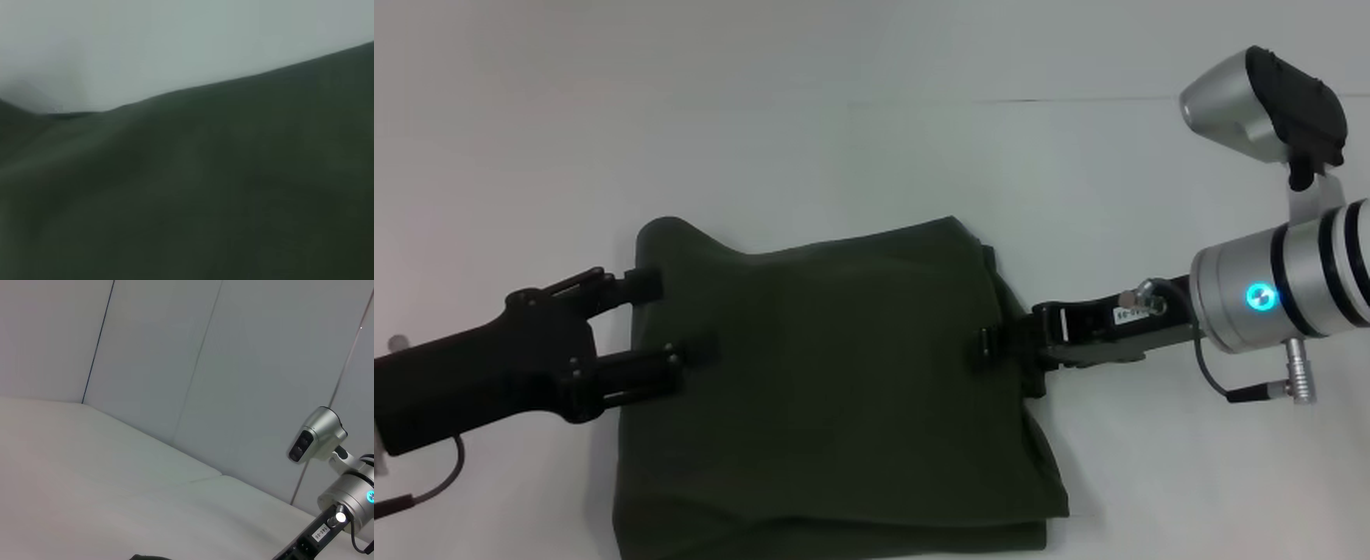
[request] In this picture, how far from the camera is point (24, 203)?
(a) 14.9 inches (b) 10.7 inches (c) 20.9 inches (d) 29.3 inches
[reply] b
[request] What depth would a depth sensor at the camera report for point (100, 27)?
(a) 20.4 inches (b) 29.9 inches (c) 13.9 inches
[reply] c
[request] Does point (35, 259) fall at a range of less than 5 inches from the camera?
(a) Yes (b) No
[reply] b
